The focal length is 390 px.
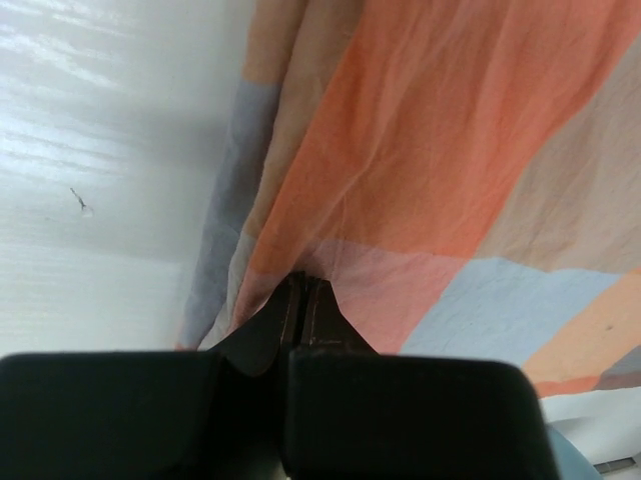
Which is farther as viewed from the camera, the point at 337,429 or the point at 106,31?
the point at 106,31

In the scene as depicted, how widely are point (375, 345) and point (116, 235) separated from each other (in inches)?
4.87

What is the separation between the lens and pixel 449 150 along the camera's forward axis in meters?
0.126

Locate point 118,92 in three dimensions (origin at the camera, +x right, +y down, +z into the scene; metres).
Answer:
(-0.047, -0.035, 0.091)

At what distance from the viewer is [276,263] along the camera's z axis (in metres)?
0.127

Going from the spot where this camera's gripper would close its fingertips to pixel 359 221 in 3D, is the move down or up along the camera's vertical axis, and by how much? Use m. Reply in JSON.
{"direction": "up", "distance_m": 0.024}

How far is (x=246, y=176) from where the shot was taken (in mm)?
114

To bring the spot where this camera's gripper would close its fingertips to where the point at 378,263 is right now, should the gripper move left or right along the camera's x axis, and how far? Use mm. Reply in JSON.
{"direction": "right", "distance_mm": 28}

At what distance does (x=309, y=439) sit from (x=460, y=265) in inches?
5.90

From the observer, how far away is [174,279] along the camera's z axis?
0.134 metres

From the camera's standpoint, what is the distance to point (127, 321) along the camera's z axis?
141 mm

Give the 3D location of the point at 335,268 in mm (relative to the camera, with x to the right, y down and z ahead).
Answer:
(5, 9, 146)

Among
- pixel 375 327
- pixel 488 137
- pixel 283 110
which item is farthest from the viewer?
pixel 375 327

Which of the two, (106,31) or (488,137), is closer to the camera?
(106,31)

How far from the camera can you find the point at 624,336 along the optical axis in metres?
0.260

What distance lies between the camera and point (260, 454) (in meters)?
0.067

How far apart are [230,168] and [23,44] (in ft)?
0.168

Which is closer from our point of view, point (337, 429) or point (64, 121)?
point (337, 429)

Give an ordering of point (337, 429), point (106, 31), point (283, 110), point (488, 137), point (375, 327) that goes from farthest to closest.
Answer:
point (375, 327) → point (488, 137) → point (283, 110) → point (106, 31) → point (337, 429)

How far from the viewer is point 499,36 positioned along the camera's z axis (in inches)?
4.22

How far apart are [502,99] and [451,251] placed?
61 millimetres

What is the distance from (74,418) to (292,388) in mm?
18

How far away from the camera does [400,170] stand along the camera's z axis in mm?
127

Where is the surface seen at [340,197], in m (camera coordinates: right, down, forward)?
(0.006, -0.015, 0.125)

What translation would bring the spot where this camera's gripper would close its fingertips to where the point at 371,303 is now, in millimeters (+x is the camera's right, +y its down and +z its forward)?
(27, 9, 16)

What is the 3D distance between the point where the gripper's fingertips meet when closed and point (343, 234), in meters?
0.027

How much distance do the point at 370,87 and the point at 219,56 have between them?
39mm
